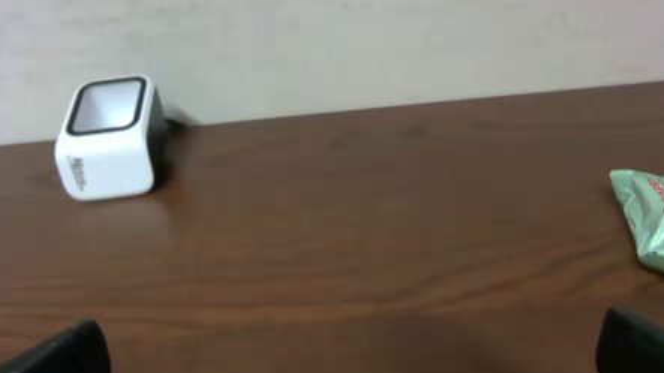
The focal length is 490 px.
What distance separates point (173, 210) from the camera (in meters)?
0.46

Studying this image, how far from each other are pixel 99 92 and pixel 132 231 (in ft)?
0.54

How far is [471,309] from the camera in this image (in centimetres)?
31.6

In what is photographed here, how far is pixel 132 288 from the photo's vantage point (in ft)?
1.21

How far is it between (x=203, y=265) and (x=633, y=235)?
1.080ft

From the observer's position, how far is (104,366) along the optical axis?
0.10 m

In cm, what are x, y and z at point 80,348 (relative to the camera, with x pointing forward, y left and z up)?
(8.6, 4.4, -2.8)

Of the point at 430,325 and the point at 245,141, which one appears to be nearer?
the point at 430,325

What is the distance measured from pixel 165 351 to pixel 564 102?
50.3 cm

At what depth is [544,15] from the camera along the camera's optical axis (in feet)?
1.80

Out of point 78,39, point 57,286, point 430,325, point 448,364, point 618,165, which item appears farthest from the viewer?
point 78,39

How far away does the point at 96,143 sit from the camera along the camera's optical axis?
45.7 centimetres

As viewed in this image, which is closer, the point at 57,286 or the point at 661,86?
the point at 57,286

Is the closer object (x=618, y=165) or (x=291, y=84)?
(x=618, y=165)

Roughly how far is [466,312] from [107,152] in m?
0.35

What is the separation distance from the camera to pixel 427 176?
462 millimetres

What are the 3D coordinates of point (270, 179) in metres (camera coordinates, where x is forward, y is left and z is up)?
(0.486, 0.061, 0.008)

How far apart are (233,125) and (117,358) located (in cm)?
35.2

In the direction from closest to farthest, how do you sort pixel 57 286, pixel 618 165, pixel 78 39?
pixel 57 286 → pixel 618 165 → pixel 78 39

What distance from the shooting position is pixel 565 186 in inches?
16.66

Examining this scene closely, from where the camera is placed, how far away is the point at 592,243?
0.36 m

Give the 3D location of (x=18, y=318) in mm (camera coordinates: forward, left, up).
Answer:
(353, 225, -95)

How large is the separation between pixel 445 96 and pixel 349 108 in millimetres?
119
